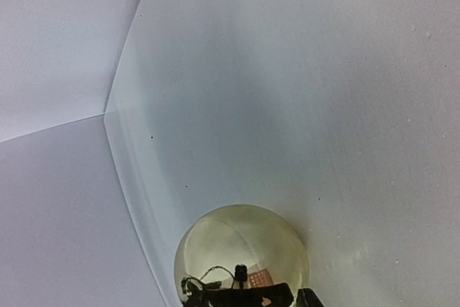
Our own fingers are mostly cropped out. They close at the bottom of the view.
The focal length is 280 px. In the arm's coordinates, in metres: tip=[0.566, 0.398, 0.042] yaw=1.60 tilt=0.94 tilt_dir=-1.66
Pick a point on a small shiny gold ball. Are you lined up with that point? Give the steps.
Small shiny gold ball: pixel (241, 255)
Where the gripper would land if lowered vertically: (253, 303)
Gap right in the picture ~ -0.011 m
Gap up in the picture ~ 0.015 m
Picture right, in the arm's axes = (cos(yaw), sin(yaw)) = (cos(1.60), sin(1.60)) = (-0.029, 1.000)
Picture up, in the arm's axes = (-sin(yaw), cos(yaw)) = (-1.000, -0.029)
Move = gap right * picture right + gap up * picture up = -0.011 * (-0.029, 1.000) + 0.015 * (-1.000, -0.029) = (-0.015, -0.011) m
Target = tip + move = (0.566, 0.398) + (-0.015, -0.011) = (0.551, 0.387) m
Distance to move = sqrt((-0.015)**2 + (-0.011)**2) = 0.019 m
Lined up (within 0.02 m)? 0.019 < 0.02, so yes
